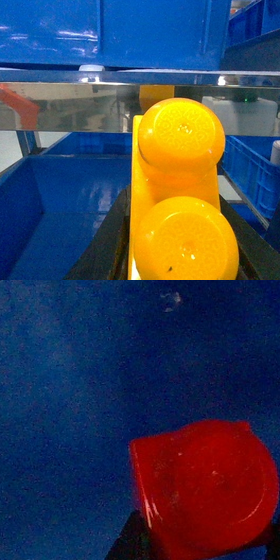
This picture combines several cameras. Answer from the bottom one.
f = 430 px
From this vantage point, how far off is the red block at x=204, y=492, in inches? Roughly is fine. The depth is 3 inches.
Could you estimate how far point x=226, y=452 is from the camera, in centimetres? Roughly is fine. Approximately 9 centimetres.
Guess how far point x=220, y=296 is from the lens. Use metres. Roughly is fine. Approximately 0.33 metres.
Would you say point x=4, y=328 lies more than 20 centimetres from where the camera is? yes
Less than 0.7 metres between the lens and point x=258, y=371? yes
